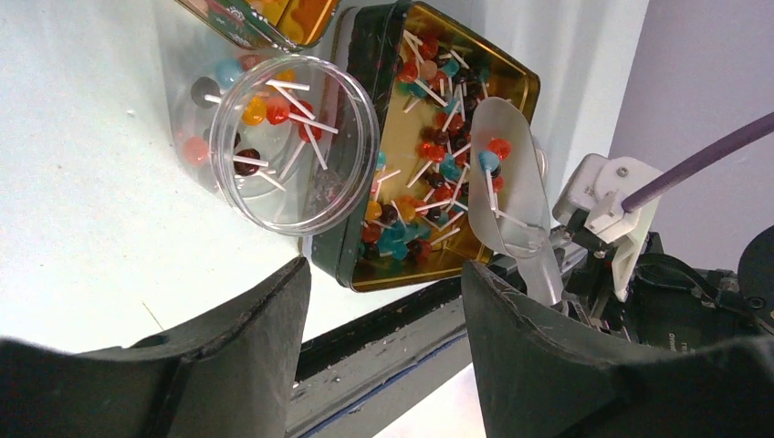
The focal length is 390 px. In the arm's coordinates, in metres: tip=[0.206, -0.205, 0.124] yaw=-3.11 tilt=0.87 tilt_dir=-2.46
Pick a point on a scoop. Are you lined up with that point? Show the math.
Scoop: at (507, 182)
Going straight down, the gripper lands at: (244, 192)
Offset right in the picture ~ 0.145 m
Offset up in the picture ~ -0.006 m, ignoring height (the point only appears above the landing spot because of the viewpoint)
Picture right, in the arm's axes = (cos(yaw), sin(yaw)) = (cos(-3.11), sin(-3.11)) = (-1.000, -0.032)
Picture up, in the arm's axes = (-sin(yaw), cos(yaw)) = (0.032, -1.000)
Move = offset right * picture right + offset up * picture up = 0.145 * (-1.000, -0.032) + (-0.006) * (0.032, -1.000) = (-0.145, 0.001) m
New position = tip + move = (0.206, -0.205) + (-0.145, 0.001) = (0.061, -0.204) m
Length of the move = sqrt((-0.145)**2 + 0.001**2) = 0.145 m
Lined up (within 0.02 m)? 0.145 >= 0.02, so no
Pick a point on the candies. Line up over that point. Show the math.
Candies: at (429, 146)
Going straight down, the gripper lands at: (244, 192)
Offset right in the picture ~ 0.157 m
Offset up in the picture ~ 0.004 m
Picture right, in the arm's axes = (cos(yaw), sin(yaw)) = (cos(-3.11), sin(-3.11)) = (-1.000, -0.032)
Picture up, in the arm's axes = (-sin(yaw), cos(yaw)) = (0.032, -1.000)
Move = offset right * picture right + offset up * picture up = 0.157 * (-1.000, -0.032) + 0.004 * (0.032, -1.000) = (-0.157, -0.009) m
New position = tip + move = (0.206, -0.205) + (-0.157, -0.009) = (0.049, -0.214) m
Length of the move = sqrt((-0.157)**2 + (-0.009)**2) = 0.157 m
Lined up already (within 0.02 m)? 0.157 >= 0.02, so no
